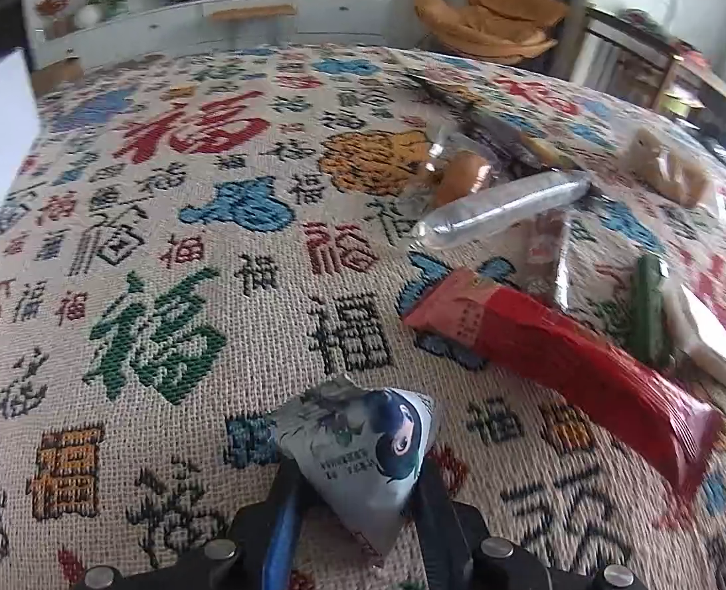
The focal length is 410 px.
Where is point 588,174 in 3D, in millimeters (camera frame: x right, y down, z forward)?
(144, -84, 230)

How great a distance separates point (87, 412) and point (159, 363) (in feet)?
0.113

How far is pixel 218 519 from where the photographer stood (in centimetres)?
10.4

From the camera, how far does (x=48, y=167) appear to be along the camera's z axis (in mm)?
241

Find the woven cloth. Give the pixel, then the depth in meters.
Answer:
(165,336), 0.147 meters

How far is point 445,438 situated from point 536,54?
1.961 meters

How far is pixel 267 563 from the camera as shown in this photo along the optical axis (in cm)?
6.6

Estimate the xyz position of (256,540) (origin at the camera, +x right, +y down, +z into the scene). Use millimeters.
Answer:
(-23, 51, 73)

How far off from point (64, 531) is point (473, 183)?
9.48 inches

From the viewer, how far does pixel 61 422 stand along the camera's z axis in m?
0.116

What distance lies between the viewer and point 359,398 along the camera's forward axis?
103mm

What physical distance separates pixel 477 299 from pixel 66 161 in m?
0.309

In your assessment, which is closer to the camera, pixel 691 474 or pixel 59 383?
pixel 691 474

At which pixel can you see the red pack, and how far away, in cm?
[570,369], 12.9 cm

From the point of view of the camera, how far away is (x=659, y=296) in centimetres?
16.4

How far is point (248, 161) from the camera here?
0.778 feet

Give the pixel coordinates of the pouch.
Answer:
(361, 449)

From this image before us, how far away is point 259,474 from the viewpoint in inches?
4.53

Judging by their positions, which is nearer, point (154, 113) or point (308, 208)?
point (308, 208)

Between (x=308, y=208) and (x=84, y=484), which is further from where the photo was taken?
(x=308, y=208)
